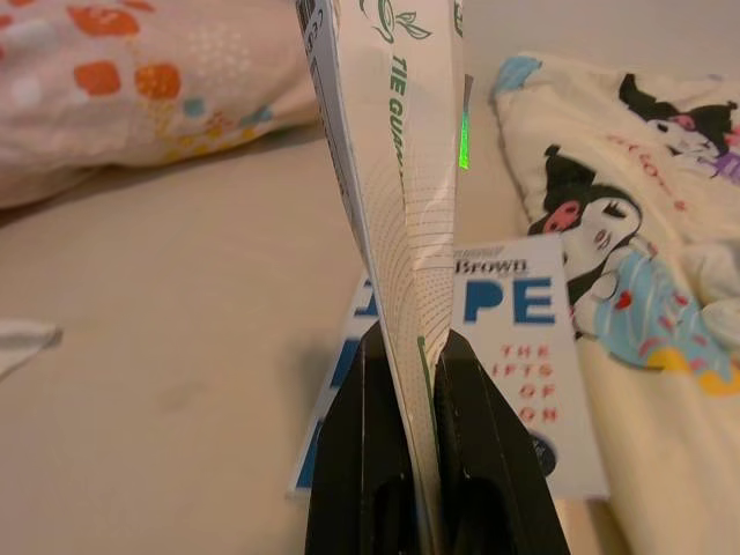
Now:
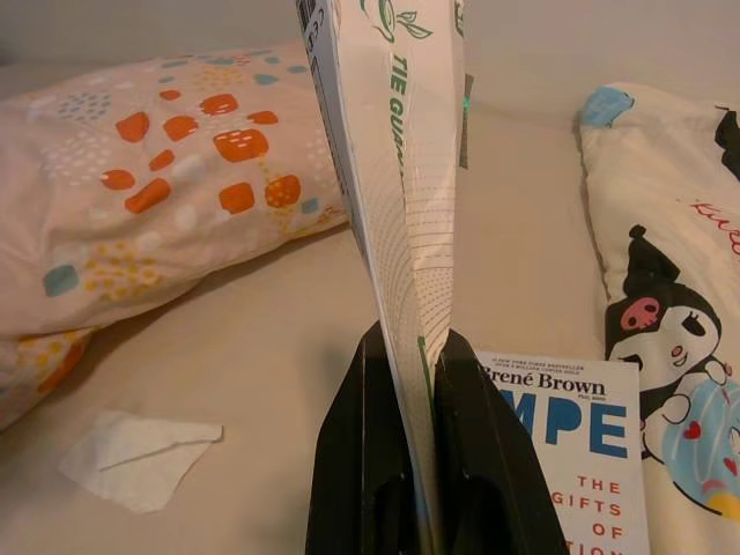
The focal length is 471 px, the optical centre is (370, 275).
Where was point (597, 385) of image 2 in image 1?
[518, 261]
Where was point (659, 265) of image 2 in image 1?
[576, 174]
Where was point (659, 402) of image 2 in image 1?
[587, 287]
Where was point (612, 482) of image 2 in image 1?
[540, 347]
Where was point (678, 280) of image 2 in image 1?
[594, 181]
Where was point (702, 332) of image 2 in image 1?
[623, 215]
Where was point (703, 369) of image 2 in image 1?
[628, 243]
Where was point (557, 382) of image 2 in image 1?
[476, 265]
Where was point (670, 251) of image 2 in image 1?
[585, 161]
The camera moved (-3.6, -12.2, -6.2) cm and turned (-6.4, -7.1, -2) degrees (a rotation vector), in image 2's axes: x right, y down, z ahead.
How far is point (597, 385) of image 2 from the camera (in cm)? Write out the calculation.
Match in image 1: (518, 261)
Lens distortion: small
With the camera's turn undone = (518, 261) rotated by (6.4, 7.1, 2) degrees = (588, 212)
Shift in y = 212 − 385 = -173 px
Pixels from centre = 212 − 275 = -63 px
Depth = (focal length × move down − pixels from centre × move ahead) / shift = (471 × (-12.2) − (-63) × (-6.2)) / (-173) = (-5746.2 − 390.6) / (-173) = -6136.8 / (-173) = 35.5 cm
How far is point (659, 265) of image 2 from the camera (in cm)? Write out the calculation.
Match in image 1: (576, 174)
Lens distortion: small
With the camera's turn undone = (576, 174) rotated by (6.4, 7.1, 2) degrees = (663, 118)
Shift in y = 118 − 265 = -147 px
Pixels from centre = 118 − 275 = -157 px
Depth = (focal length × move down − pixels from centre × move ahead) / shift = (471 × (-12.2) − (-157) × (-6.2)) / (-147) = (-5746.2 − 973.4) / (-147) = -6719.6 / (-147) = 45.7 cm
